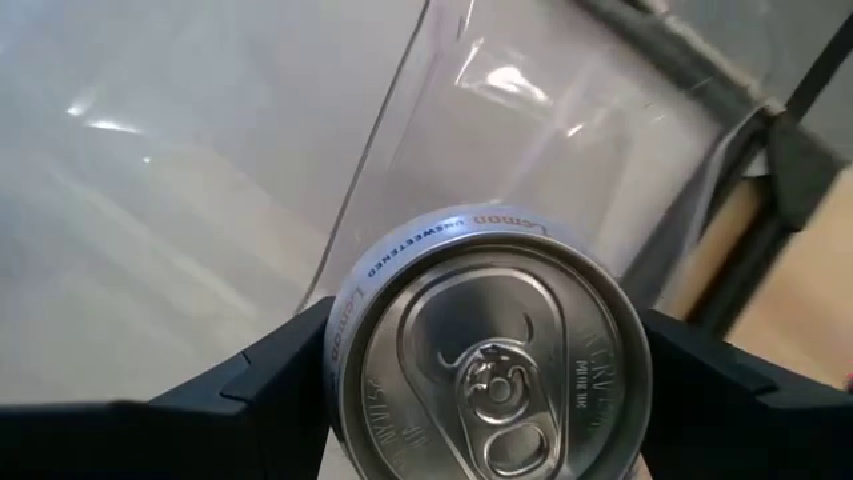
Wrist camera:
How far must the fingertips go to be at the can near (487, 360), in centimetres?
about 2.3 centimetres
